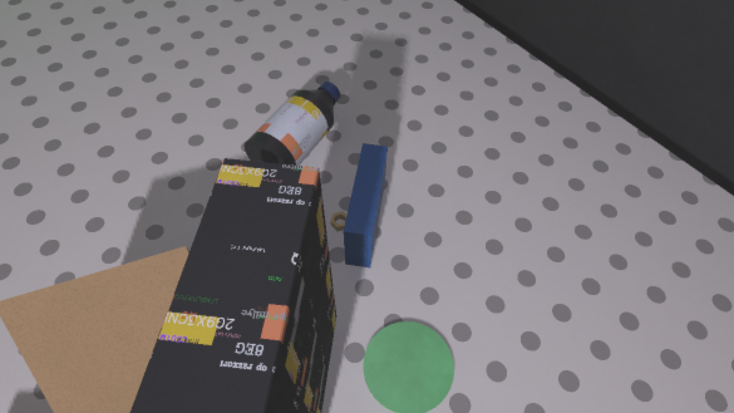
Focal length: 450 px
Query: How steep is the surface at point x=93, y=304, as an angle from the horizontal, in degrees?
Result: 49
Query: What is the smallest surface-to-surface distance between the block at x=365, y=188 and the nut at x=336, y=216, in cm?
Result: 0.5
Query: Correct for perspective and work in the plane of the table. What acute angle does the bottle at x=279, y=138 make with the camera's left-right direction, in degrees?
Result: 60
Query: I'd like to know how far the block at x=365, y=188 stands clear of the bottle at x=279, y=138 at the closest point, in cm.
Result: 6.8
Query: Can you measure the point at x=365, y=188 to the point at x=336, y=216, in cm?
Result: 7.1
